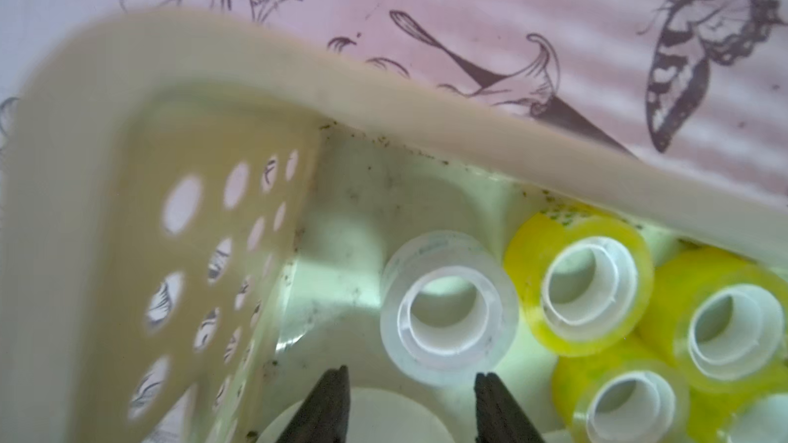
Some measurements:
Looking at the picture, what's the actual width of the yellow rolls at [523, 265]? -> approx. 1.8 inches
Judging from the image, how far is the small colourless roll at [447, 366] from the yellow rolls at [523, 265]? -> approx. 1.9 inches
